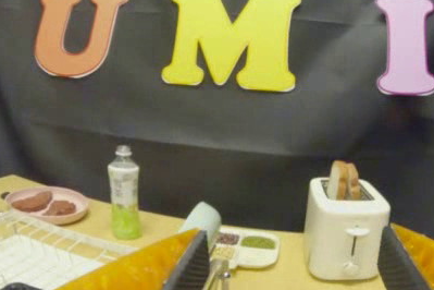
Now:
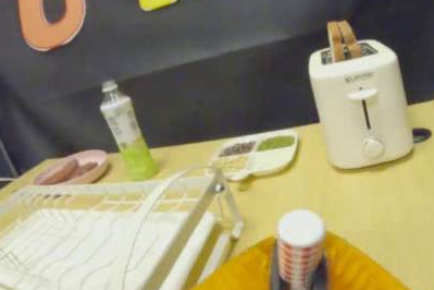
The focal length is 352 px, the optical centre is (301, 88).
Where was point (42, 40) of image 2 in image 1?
[52, 64]
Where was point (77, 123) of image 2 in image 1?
[61, 157]
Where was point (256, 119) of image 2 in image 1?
[235, 211]
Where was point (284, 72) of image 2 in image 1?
[273, 181]
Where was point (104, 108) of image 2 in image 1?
[113, 169]
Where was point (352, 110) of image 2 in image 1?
[344, 240]
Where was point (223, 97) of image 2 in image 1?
[206, 184]
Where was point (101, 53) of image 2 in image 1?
[105, 103]
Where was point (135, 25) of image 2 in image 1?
[149, 91]
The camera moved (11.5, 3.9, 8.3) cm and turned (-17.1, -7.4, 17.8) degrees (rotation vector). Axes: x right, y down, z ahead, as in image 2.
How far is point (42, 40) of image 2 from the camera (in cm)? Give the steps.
Match in image 1: (52, 64)
Lens distortion: too large to triangulate
Depth by eye ≈ 83.9 cm
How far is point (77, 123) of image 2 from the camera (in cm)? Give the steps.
Match in image 1: (61, 157)
Lens distortion: too large to triangulate
Depth by eye ≈ 89.2 cm
